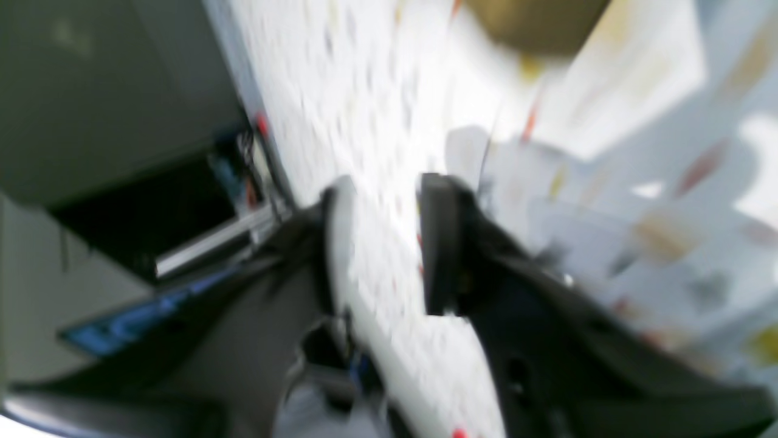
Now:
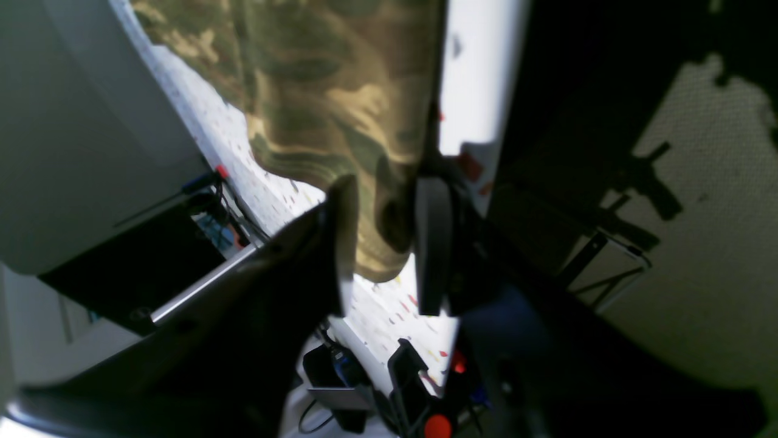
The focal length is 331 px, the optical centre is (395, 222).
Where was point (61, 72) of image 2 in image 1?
out of view
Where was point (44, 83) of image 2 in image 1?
out of view
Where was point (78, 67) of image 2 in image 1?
out of view
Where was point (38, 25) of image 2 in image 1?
out of view
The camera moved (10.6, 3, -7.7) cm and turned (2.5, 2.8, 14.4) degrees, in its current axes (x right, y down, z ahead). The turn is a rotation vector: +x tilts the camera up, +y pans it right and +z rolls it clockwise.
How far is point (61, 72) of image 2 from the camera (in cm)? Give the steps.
Same point in image 1: out of view, so can't triangulate
Depth by eye ≈ 57.2 cm
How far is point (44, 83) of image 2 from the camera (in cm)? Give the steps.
Same point in image 1: out of view, so can't triangulate
Depth by eye ≈ 56.3 cm
